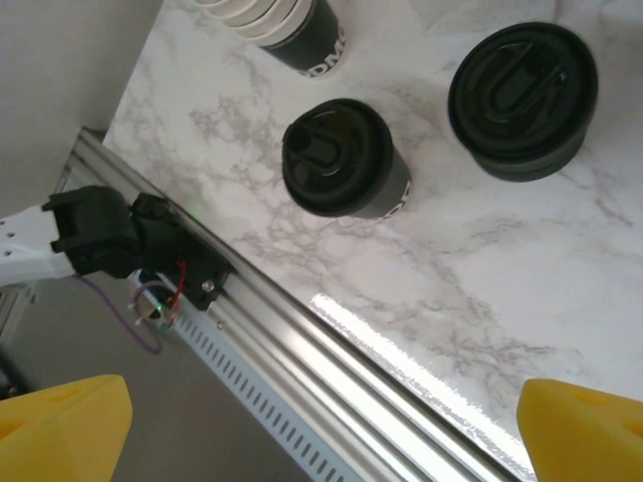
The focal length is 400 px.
Find the distance between the point at [118, 62] and the camera. Use centimetres. Number only. 64.5
Depth of the point at [349, 231] from the viewer, in centimetres? Number only. 40.3
Distance from camera: which is greater, the point at [549, 258] or the point at [303, 249]? point at [303, 249]
How far is it from the point at [374, 430] over to the point at [138, 89], in centimetres? Number only. 57.3
How far away does the point at [138, 89] sit from the point where this was shot, in centimetres? Number only. 59.8
